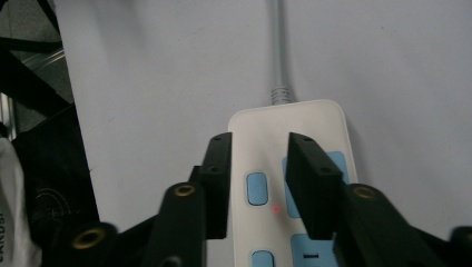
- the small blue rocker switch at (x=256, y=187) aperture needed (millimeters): 10
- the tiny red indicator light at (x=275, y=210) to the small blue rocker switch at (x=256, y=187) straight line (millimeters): 16
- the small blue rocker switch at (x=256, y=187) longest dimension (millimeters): 18
